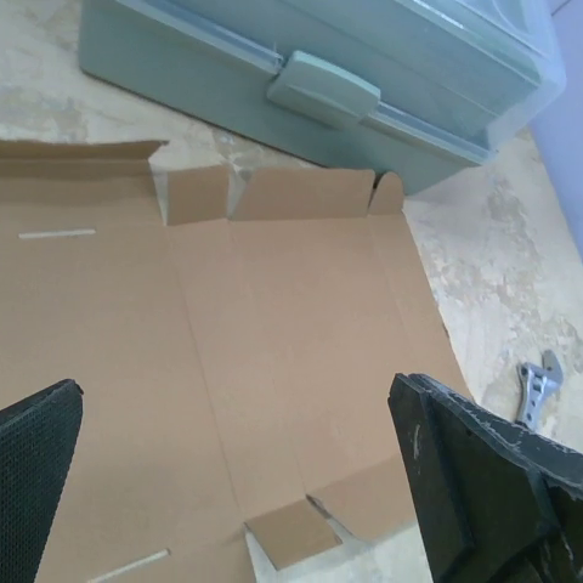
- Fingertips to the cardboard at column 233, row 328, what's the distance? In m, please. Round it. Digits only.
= 0.32
